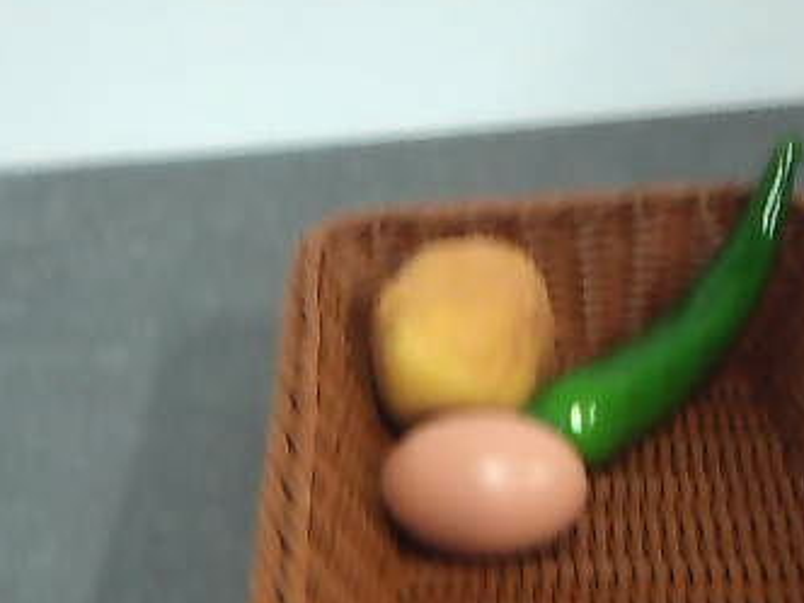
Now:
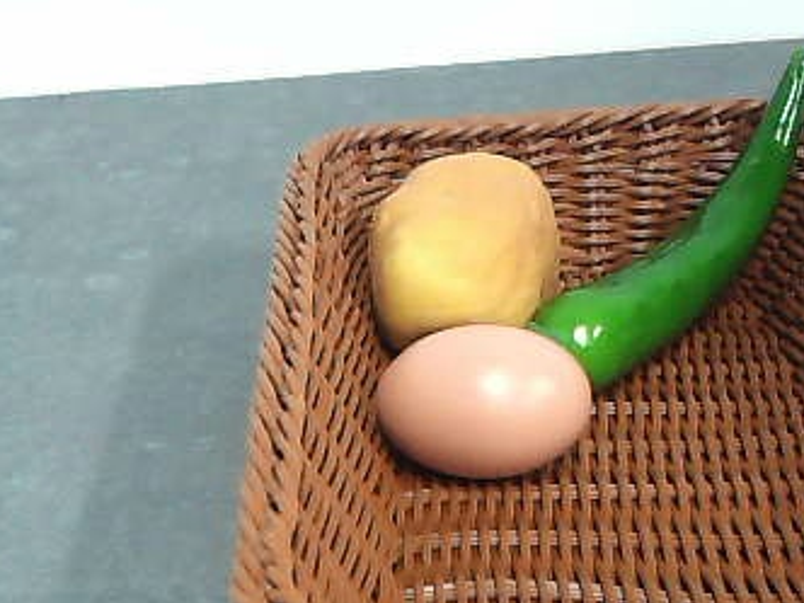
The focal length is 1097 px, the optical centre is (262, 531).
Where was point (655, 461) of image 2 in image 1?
[650, 538]
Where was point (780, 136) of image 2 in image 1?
[766, 224]
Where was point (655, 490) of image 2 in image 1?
[650, 568]
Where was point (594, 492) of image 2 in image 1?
[591, 571]
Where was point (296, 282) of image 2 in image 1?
[300, 370]
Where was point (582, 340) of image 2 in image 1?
[578, 420]
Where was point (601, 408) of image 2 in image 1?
[597, 485]
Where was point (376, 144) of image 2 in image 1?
[376, 228]
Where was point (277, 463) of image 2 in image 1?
[284, 558]
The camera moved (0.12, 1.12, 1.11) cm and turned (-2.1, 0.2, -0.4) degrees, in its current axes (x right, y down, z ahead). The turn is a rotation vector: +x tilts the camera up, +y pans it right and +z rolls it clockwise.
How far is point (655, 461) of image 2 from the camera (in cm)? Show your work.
Match in image 1: (650, 538)
Lens distortion: small
Without the rotation = (650, 538) rotated by (2.1, -0.2, 0.4) degrees = (646, 500)
Shift in y = 500 - 461 = 39 px
Pixels from centre = 500 - 531 = -31 px
Depth = (focal length × move down - pixels from centre × move ahead) / shift = (1097 × 1.12 - (-31) × 1.11) / 39 = (1228.64 - (-34.41)) / 39 = 1263.05 / 39 = 32.4 cm
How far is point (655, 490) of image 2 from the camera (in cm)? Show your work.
Match in image 1: (650, 568)
Lens distortion: small
Without the rotation = (650, 568) rotated by (2.1, -0.2, 0.4) degrees = (645, 530)
Shift in y = 530 - 490 = 40 px
Pixels from centre = 530 - 531 = -1 px
Depth = (focal length × move down - pixels from centre × move ahead) / shift = (1097 × 1.12 - (-1) × 1.11) / 40 = (1228.64 - (-1.11)) / 40 = 1229.75 / 40 = 30.7 cm
